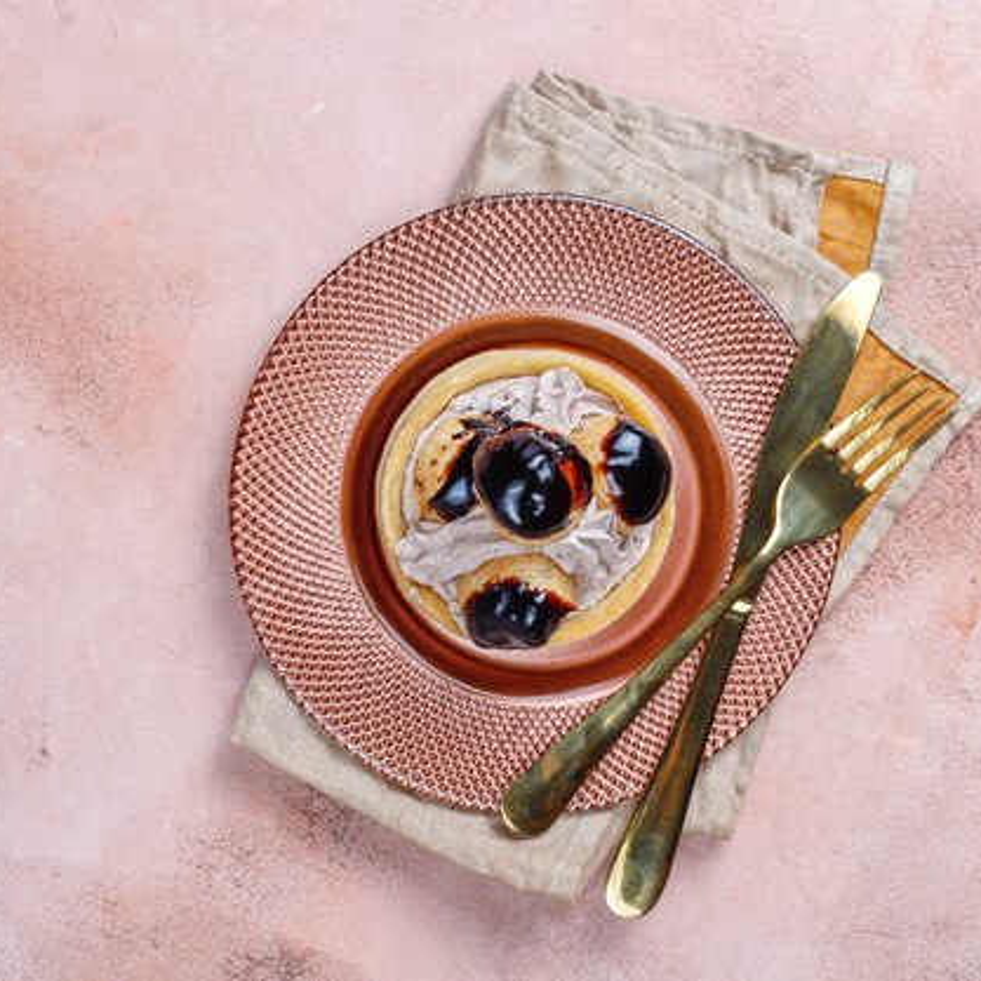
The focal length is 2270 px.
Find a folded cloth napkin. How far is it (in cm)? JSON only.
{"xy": [791, 271], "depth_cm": 78.8}
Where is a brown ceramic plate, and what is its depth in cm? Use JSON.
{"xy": [344, 445], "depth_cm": 77.2}
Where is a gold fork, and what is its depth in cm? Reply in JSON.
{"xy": [793, 523], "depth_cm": 74.8}
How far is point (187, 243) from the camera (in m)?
0.824
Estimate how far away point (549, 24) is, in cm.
82.1
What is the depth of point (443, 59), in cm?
82.1
